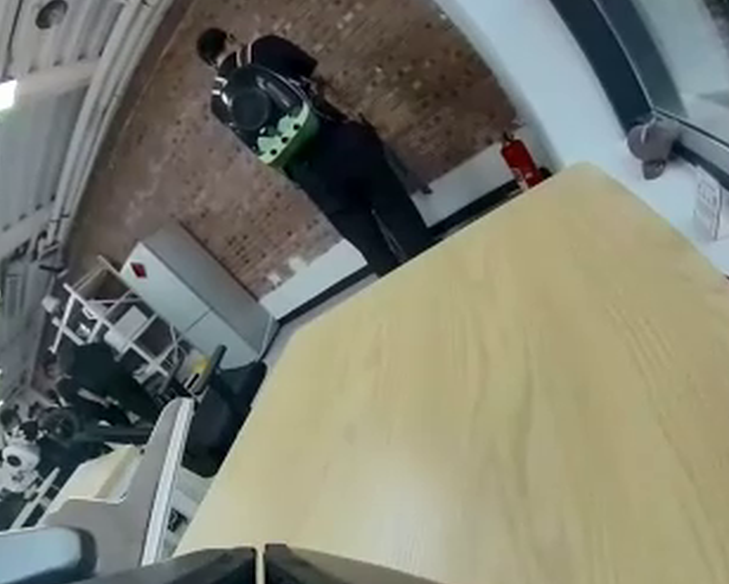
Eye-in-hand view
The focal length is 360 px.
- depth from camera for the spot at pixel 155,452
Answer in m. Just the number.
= 0.157
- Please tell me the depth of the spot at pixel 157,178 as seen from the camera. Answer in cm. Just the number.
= 292.4
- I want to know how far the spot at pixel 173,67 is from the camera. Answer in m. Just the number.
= 2.377
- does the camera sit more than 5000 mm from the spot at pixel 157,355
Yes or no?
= no
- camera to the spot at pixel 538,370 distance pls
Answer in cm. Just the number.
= 28.8
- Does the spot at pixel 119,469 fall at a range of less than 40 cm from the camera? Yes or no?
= no
